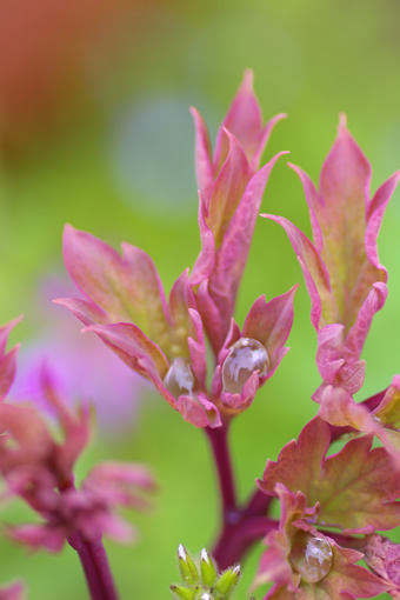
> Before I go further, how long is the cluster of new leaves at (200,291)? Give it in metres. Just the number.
0.028
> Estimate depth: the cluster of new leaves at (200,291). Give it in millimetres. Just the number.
84
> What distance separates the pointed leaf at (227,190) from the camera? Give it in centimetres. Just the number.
8.5
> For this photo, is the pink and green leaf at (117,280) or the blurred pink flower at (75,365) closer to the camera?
pink and green leaf
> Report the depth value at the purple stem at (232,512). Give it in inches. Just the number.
3.6
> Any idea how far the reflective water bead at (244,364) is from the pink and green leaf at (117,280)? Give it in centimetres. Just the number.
1.3
